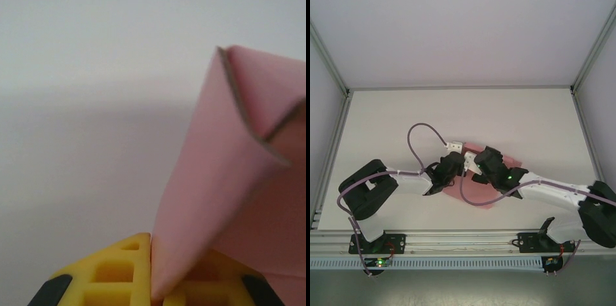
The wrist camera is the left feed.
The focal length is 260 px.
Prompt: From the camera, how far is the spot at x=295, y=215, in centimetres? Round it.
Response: 12 cm.

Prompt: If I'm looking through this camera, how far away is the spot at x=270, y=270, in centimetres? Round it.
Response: 13 cm.

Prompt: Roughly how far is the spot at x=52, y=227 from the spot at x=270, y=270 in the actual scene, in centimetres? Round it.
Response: 12 cm.

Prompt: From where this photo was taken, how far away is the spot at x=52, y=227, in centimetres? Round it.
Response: 14 cm.

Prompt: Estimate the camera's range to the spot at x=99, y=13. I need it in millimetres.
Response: 239 mm.

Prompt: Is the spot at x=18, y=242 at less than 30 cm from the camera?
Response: Yes.

